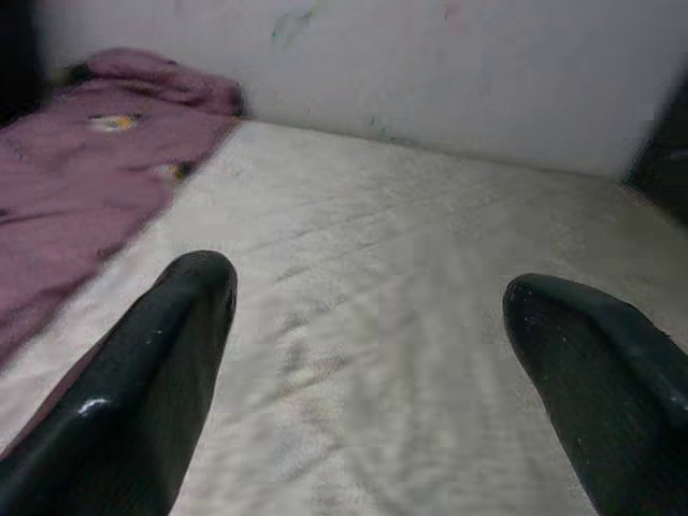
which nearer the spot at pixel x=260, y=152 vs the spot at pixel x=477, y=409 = the spot at pixel x=477, y=409
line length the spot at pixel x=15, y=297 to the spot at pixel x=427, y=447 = 21.0 in
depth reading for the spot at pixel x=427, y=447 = 19.4 in
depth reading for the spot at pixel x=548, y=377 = 3.4 in
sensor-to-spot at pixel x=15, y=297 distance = 21.4 in
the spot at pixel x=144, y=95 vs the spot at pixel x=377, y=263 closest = the spot at pixel x=377, y=263
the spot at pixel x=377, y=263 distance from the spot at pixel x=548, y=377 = 27.4 in
